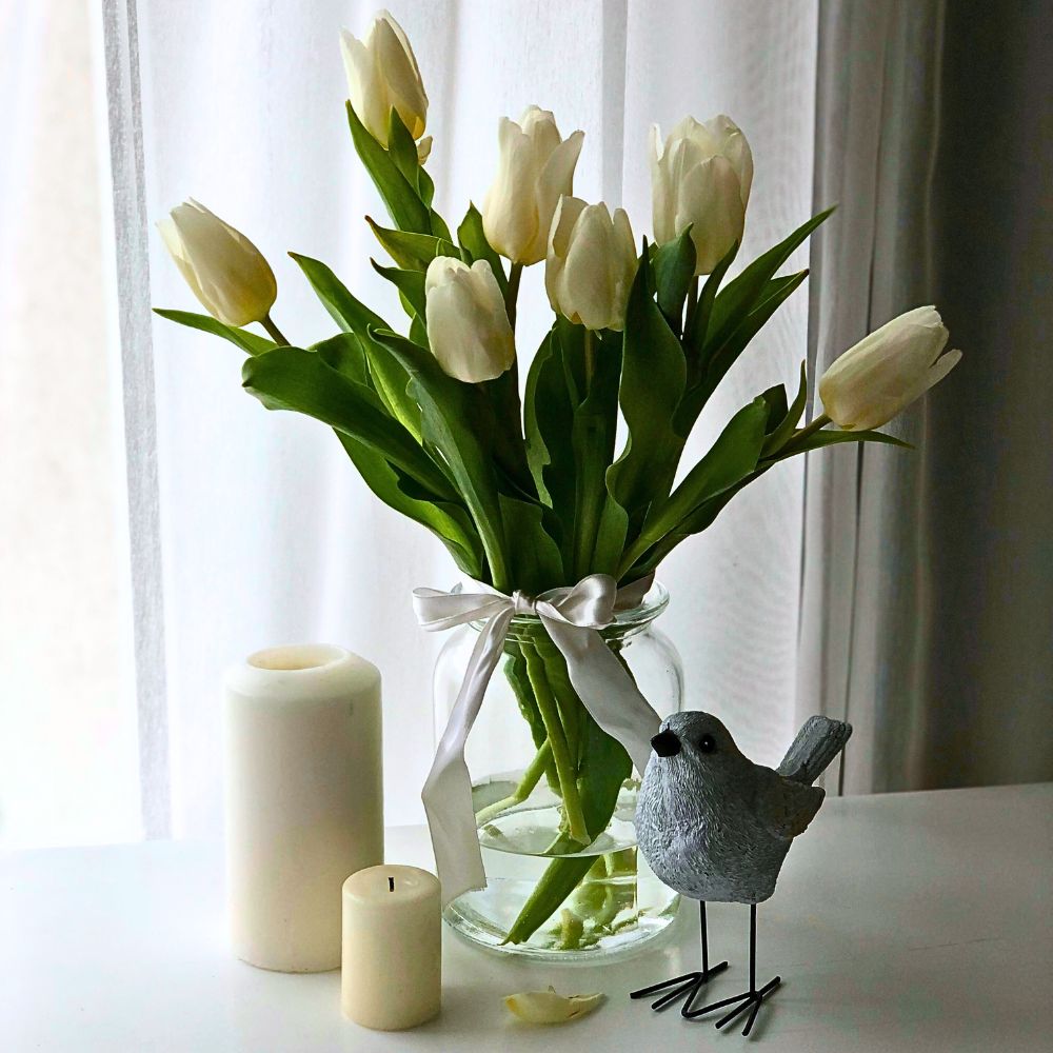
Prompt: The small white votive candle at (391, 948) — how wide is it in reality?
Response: 4.1 centimeters

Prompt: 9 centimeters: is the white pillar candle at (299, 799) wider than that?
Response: no

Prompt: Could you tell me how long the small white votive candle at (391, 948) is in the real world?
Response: 6.9 centimeters

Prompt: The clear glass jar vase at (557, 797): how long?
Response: 15.7 centimeters

